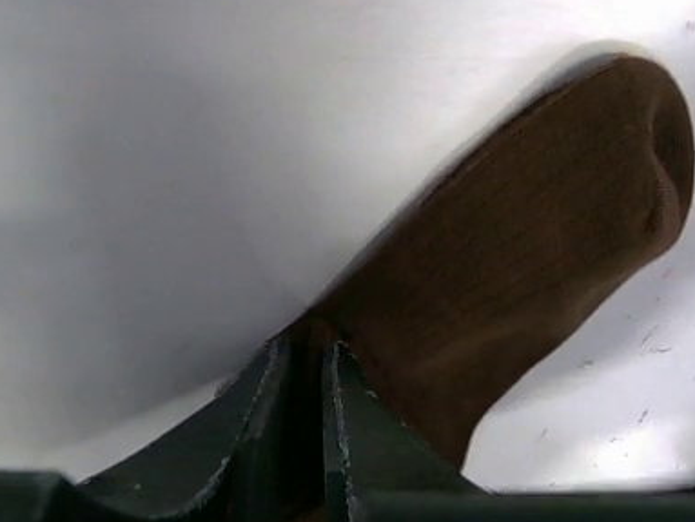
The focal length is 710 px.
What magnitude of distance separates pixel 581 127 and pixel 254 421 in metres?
0.104

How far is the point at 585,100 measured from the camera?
15.8cm

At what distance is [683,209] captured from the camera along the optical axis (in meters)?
0.190

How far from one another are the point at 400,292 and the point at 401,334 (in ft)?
0.036

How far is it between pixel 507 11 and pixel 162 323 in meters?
0.091

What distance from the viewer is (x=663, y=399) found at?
0.932 ft

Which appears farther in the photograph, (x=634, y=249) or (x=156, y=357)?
(x=634, y=249)

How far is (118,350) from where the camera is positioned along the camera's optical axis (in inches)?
5.28

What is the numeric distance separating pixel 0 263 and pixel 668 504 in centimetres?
10.7

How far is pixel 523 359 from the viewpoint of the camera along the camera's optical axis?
0.646 ft

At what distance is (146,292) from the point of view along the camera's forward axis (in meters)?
0.131

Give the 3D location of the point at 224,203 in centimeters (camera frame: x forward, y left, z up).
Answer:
(12.9, 2.3, 1.0)

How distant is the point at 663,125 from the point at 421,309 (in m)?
0.075

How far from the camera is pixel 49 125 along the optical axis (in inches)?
4.17

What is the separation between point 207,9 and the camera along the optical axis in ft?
0.359

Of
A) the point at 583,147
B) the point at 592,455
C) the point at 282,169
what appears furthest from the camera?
the point at 592,455

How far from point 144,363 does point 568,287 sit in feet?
0.342

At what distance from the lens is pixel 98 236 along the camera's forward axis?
0.120 m

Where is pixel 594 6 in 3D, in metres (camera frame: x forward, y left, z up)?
(0.152, -0.053, 0.054)

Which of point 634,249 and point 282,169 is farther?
point 634,249

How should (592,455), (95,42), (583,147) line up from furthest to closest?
1. (592,455)
2. (583,147)
3. (95,42)

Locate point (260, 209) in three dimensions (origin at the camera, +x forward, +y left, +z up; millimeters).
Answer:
(134, 16, 10)

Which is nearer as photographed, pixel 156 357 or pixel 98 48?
pixel 98 48
